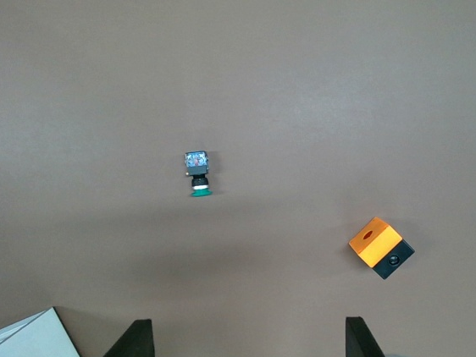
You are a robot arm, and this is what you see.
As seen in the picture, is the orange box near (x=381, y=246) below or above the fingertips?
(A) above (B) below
(A) above
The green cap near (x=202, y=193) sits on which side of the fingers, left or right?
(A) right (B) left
(B) left
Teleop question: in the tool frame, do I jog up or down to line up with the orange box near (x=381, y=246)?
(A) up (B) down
(B) down
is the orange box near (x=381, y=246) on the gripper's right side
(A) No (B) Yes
(B) Yes
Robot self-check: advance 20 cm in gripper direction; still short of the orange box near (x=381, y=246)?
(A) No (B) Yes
(B) Yes
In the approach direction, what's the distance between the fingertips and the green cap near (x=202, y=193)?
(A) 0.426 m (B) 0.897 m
(A) 0.426 m
